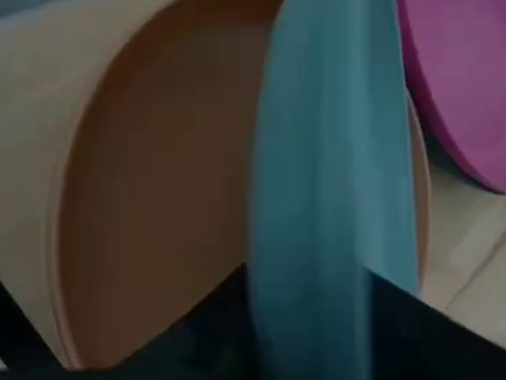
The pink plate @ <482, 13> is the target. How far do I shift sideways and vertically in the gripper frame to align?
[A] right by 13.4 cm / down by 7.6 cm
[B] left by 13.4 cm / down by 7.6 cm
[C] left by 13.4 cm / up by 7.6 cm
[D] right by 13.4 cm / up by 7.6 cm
[D] right by 13.4 cm / up by 7.6 cm
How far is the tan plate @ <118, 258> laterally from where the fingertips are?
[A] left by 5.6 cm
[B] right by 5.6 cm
[A] left by 5.6 cm
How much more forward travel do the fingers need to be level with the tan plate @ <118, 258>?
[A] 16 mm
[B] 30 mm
[B] 30 mm
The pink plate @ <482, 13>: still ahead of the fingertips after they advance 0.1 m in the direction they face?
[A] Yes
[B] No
[A] Yes
